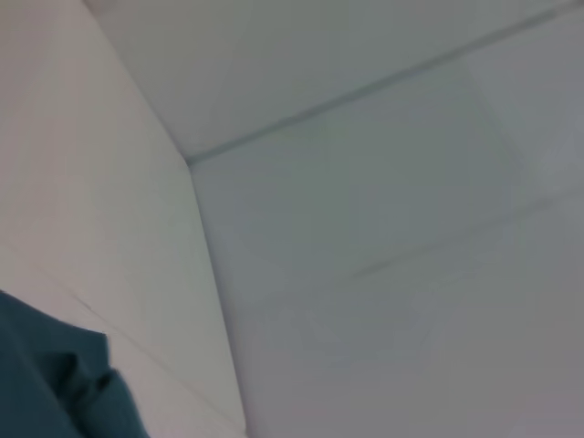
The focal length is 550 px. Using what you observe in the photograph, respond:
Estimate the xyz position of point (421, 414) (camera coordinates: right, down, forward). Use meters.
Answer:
(0.196, 0.279, 0.813)

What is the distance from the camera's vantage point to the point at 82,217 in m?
0.536

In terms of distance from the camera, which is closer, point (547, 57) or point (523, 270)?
point (523, 270)

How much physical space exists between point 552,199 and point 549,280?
0.151m

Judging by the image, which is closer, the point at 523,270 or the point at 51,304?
the point at 51,304

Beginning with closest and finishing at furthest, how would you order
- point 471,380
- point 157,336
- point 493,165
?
point 157,336
point 471,380
point 493,165

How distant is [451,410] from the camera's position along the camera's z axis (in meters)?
0.807

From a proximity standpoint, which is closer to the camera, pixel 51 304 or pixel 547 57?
pixel 51 304

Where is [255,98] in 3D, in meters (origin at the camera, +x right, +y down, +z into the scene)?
(-0.058, -0.243, 1.082)

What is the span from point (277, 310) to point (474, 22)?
2.213ft

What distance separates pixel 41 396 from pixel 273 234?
70.1cm

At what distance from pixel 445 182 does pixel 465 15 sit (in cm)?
33.7

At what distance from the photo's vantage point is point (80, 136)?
61.4cm

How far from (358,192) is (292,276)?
202 mm

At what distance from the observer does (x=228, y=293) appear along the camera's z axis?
1.001 metres

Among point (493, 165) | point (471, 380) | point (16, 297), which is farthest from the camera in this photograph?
point (493, 165)

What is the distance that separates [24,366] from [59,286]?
0.327 feet

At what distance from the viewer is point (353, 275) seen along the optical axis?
37.56 inches

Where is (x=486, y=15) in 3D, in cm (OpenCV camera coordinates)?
(38.9, -40.1, 108.7)

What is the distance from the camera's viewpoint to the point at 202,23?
3.036ft

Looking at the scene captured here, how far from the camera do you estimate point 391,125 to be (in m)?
1.092

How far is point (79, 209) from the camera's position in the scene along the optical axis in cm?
53.6

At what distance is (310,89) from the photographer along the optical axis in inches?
43.48
